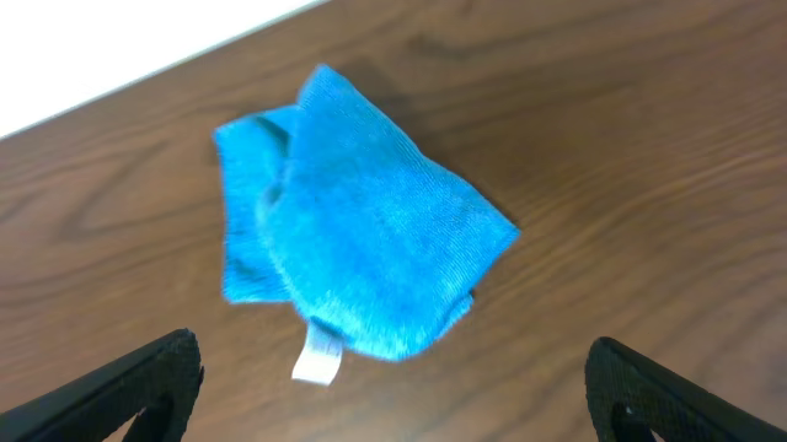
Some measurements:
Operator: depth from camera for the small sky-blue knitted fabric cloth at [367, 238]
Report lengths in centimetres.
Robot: 22.0 cm
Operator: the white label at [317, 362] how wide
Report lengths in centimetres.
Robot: 2.0 cm
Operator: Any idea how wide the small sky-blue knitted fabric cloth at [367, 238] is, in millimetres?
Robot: 134 mm
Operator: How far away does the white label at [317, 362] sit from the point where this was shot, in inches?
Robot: 8.1 in
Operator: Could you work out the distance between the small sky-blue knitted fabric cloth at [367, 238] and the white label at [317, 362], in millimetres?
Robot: 70 mm
